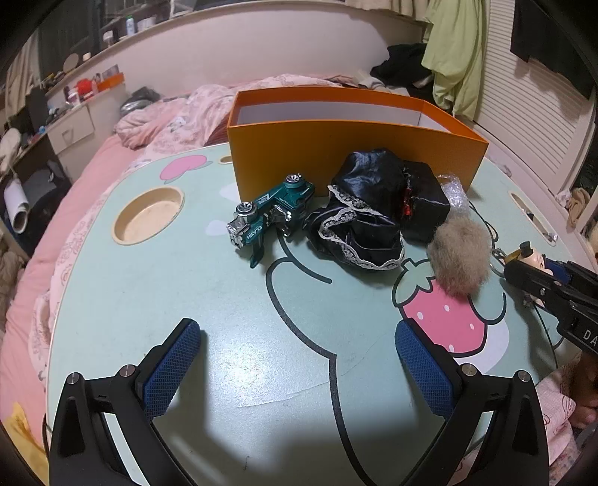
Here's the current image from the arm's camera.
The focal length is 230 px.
Q1. Calculate the distance from the teal toy car seen at 273,217 to the tan fur pom-pom seen at 458,258.
A1. Around 11.4 centimetres.

Q2. Estimate the camera's range to the tan fur pom-pom seen at 458,258.
A2. 11.0 centimetres, roughly.

Q3. Is the teal toy car seen at 273,217 more in the foreground than the pink bed seen at 157,116? True or false?
A3. True

Q4. please estimate depth for the black pouch seen at 422,198
A4. Depth: 12.6 centimetres.

Q5. What depth would a depth sensor at the camera report for the point at 464,182?
A5. Roughly 18.2 centimetres.

Q6. How far off is the point at 286,175 from whoever took this picture?
A6. The depth is 16.0 centimetres.

Q7. Depth to the point at 223,264, please.
A7. The camera is 13.9 centimetres from the point at 223,264.

Q8. The point at 228,355 is how far from the camera?
A8. Maybe 10.4 centimetres.

